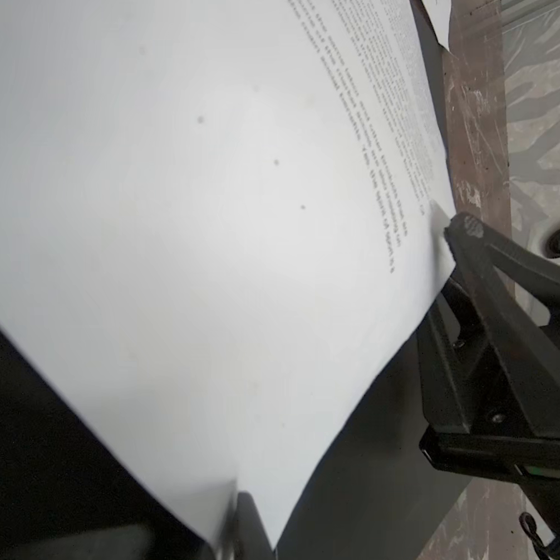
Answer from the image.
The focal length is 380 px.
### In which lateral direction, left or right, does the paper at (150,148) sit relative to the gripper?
left

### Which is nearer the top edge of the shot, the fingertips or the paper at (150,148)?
the paper at (150,148)

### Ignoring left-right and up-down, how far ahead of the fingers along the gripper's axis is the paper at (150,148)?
0.019 m

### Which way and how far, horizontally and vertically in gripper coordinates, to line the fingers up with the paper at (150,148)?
left: 0.014 m; up: 0.080 m

